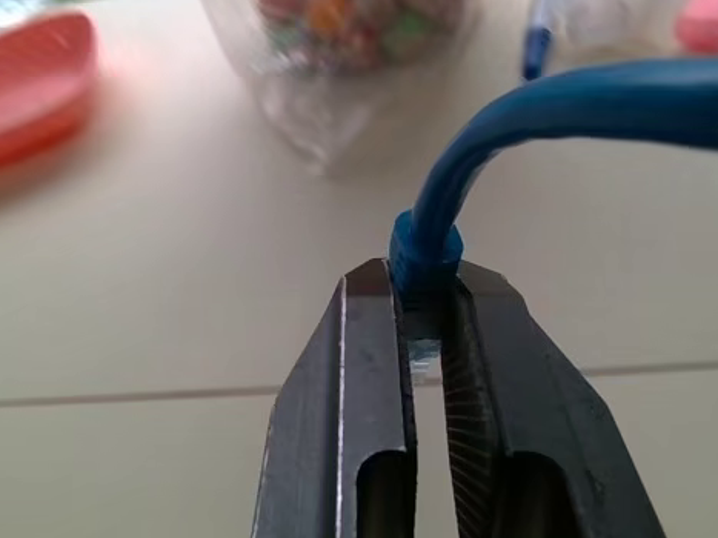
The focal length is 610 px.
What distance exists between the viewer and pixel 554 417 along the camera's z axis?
0.064 metres

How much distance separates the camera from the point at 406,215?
84mm

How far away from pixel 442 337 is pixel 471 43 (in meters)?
0.277

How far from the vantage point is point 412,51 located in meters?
0.331

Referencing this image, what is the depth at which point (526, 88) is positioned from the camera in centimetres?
6.1

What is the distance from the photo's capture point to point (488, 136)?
64 millimetres

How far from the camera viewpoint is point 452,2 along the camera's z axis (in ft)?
1.076

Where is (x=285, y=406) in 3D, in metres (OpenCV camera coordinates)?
(-0.008, 0.015, 0.066)

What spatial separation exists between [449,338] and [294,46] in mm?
297

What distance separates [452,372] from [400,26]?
28.3cm

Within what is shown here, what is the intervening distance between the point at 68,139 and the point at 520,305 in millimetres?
360

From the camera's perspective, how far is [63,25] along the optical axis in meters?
0.427

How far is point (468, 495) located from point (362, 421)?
0.017 m

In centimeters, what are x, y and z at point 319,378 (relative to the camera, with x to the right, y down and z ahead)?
(-0.4, 1.2, 6.8)

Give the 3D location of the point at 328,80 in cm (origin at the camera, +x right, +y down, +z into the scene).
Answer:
(-1.7, -10.4, 33.2)

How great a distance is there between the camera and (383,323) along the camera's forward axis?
76 mm

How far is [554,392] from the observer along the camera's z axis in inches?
2.64
